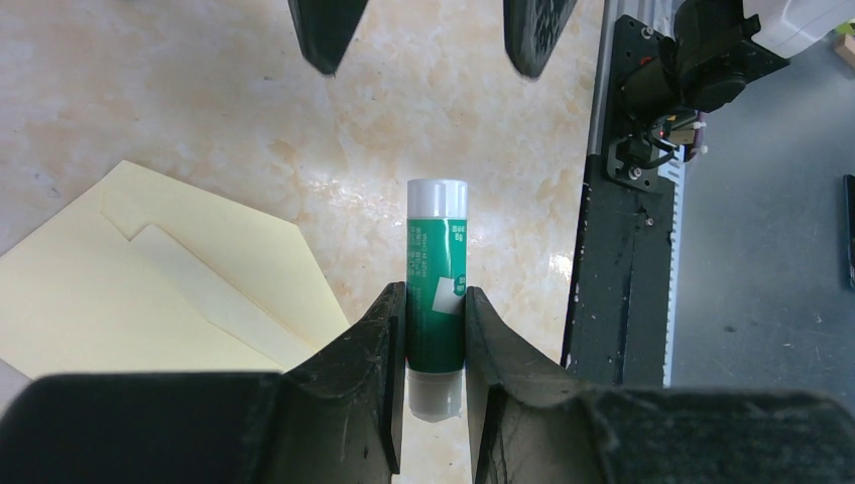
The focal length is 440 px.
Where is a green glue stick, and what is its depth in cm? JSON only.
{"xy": [438, 196], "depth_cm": 13.2}
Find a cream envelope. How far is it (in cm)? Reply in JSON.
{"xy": [164, 279], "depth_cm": 28.4}
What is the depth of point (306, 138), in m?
0.336
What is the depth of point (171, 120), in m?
0.301
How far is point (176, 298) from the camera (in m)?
0.285
